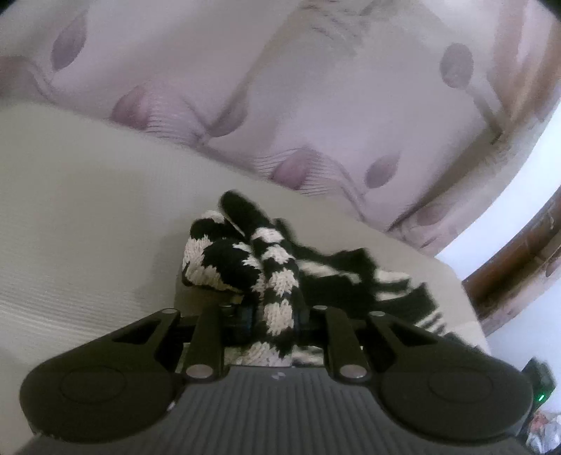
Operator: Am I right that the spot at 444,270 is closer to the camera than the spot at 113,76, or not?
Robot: No.
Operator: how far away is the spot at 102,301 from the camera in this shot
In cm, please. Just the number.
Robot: 14.4
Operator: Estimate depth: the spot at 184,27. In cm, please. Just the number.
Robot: 20.3
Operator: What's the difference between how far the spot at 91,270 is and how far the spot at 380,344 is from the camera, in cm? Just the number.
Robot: 7.8
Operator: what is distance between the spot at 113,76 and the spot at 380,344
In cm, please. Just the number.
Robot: 35.1
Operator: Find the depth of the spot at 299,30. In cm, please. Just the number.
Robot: 22.1
